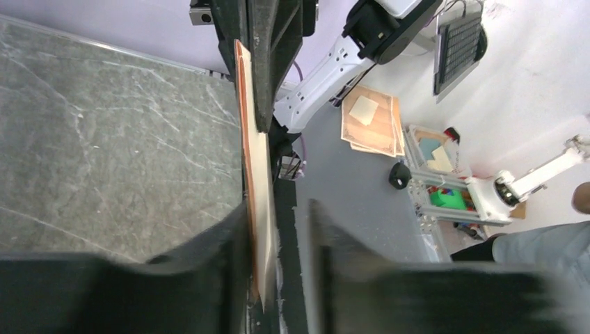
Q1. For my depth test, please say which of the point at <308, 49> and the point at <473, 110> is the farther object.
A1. point at <473, 110>

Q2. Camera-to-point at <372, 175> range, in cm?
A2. 85.4

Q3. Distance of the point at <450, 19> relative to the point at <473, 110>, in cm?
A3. 106.0

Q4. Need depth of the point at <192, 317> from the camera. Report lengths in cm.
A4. 7.9

